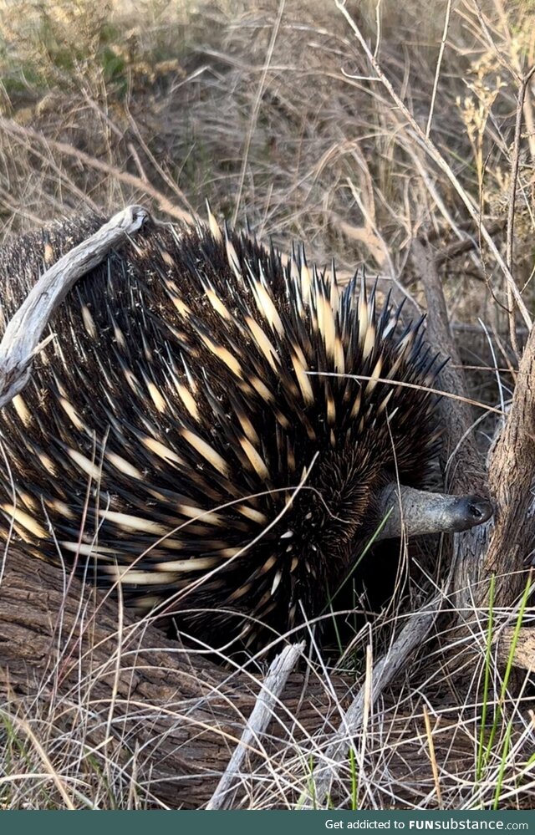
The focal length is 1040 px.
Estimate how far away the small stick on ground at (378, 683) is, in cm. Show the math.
Endpoints: (431, 601), (304, 807)
Physical size ≈ 11.3 cm
Apparent size = √((431 - 304)² + (807 - 601)²) = 242 px
Distance from the camera = focal length · physical size / apparent size = 1040 · 11.3 / 242 = 48.6 cm
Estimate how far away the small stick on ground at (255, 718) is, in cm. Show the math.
Endpoints: (293, 644), (215, 809)
Physical size ≈ 8.1 cm
Apparent size = √((293 - 215)² + (809 - 644)²) = 183 px
Distance from the camera = focal length · physical size / apparent size = 1040 · 8.1 / 183 = 46.0 cm
